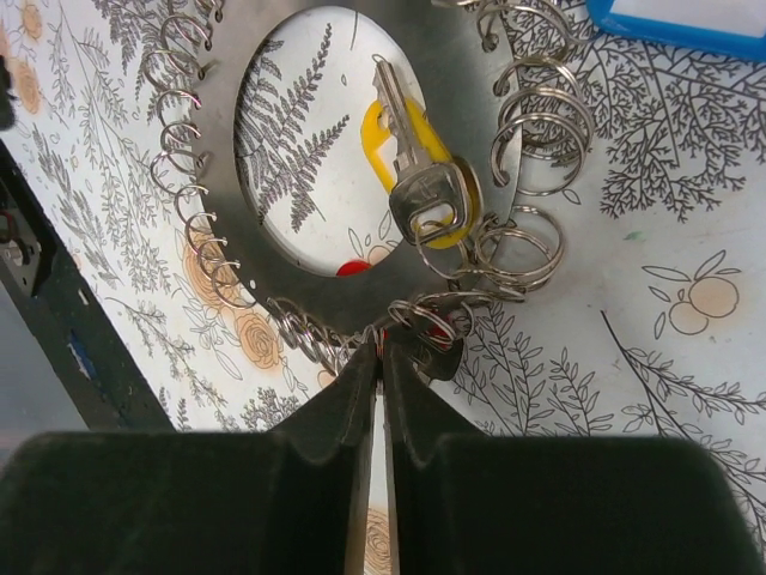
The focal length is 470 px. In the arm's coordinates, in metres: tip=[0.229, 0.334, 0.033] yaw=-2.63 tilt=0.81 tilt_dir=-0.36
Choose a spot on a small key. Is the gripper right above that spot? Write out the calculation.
Small key: pixel (429, 186)
Spot straight below the gripper: (401, 339)
Offset right in the image ≈ 0.013 m
Offset up in the image ≈ 0.052 m
Image right, in the arm's axes = (cos(yaw), sin(yaw)) = (cos(-2.63), sin(-2.63)) = (-0.872, -0.490)
Image up, in the arm's axes = (-sin(yaw), cos(yaw)) = (0.490, -0.872)
Move = offset right × image right + offset up × image up = 0.013 × (-0.872, -0.490) + 0.052 × (0.490, -0.872) = (0.014, -0.052) m
Goal = tip + move = (0.229, 0.334) + (0.014, -0.052) = (0.243, 0.282) m
Length of the move = √(0.014² + (-0.052)²) = 0.054 m
Lined up (within 0.02 m)? 0.054 ≥ 0.02, so no
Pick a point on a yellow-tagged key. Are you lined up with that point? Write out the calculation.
Yellow-tagged key: pixel (376, 134)
Spot straight below the gripper: (401, 339)
Offset right in the image ≈ -0.010 m
Offset up in the image ≈ 0.066 m
Image right, in the arm's axes = (cos(yaw), sin(yaw)) = (cos(-2.63), sin(-2.63)) = (-0.872, -0.490)
Image up, in the arm's axes = (-sin(yaw), cos(yaw)) = (0.490, -0.872)
Move = offset right × image right + offset up × image up = -0.010 × (-0.872, -0.490) + 0.066 × (0.490, -0.872) = (0.041, -0.053) m
Goal = tip + move = (0.229, 0.334) + (0.041, -0.053) = (0.270, 0.281) m
Length of the move = √(0.041² + (-0.053)²) = 0.067 m
Lined up (within 0.02 m)? 0.067 ≥ 0.02, so no
